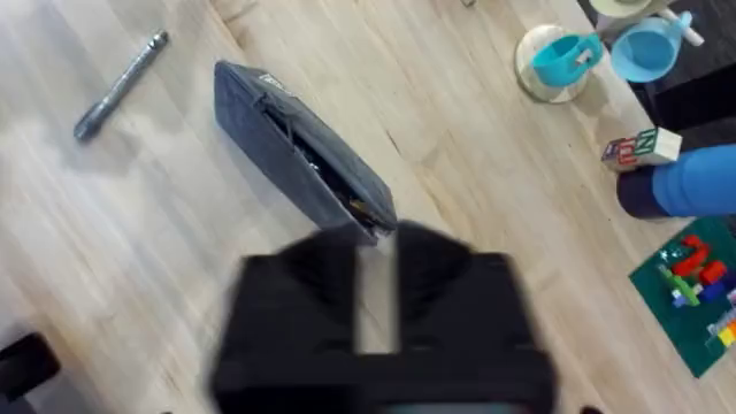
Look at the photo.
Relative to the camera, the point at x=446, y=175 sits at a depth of 0.498 m.
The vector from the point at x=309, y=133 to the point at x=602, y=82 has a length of 0.406 m.
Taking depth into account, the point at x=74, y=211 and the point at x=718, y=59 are 1.858 m apart.
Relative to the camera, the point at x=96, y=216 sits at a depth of 0.426 m.
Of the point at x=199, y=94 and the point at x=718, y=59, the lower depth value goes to the point at x=199, y=94.
